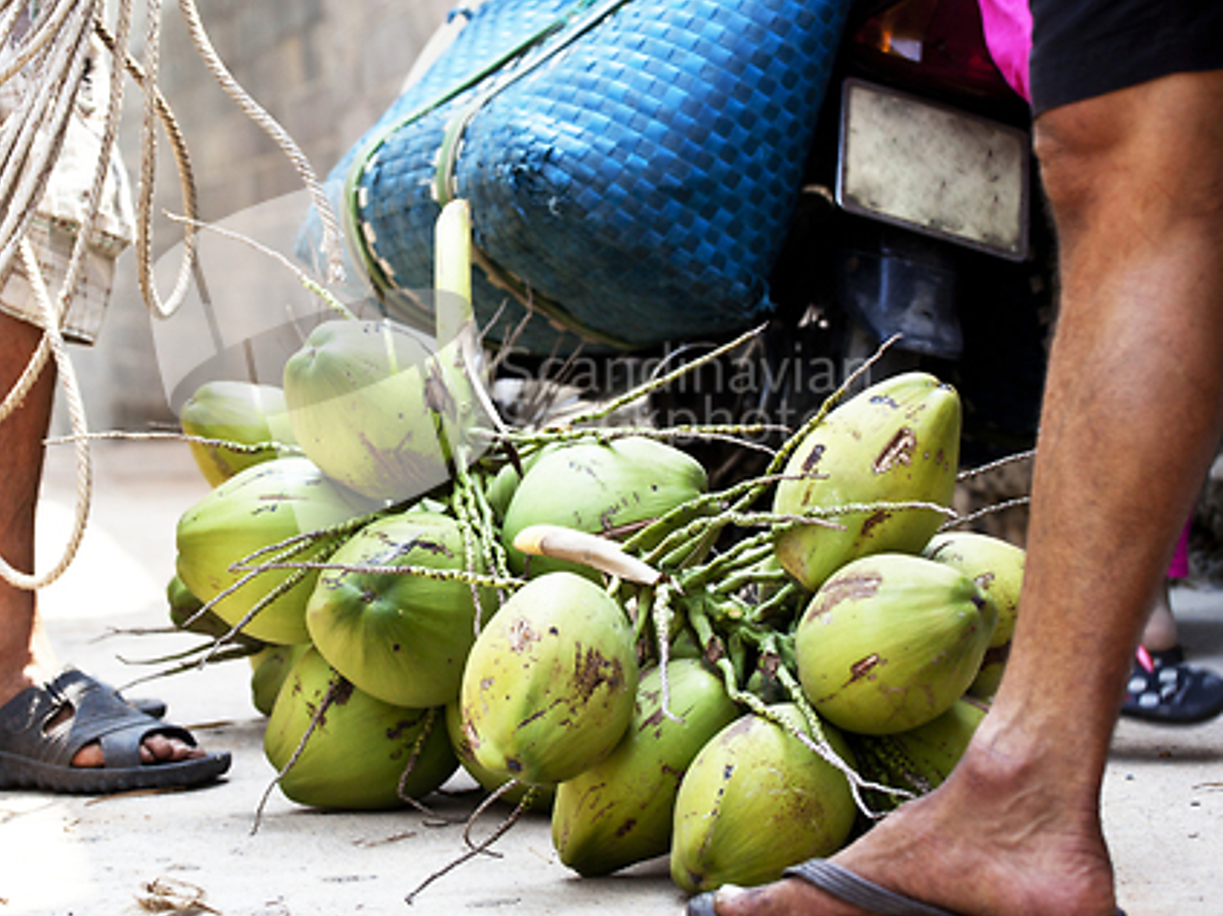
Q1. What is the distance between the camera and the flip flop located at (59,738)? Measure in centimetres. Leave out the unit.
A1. 165.8

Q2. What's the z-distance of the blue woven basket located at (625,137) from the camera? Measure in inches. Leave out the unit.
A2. 65.4

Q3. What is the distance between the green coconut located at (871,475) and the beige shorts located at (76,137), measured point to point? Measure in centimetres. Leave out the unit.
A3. 76.3

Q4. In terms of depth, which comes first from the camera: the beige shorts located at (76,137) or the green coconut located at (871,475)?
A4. green coconut

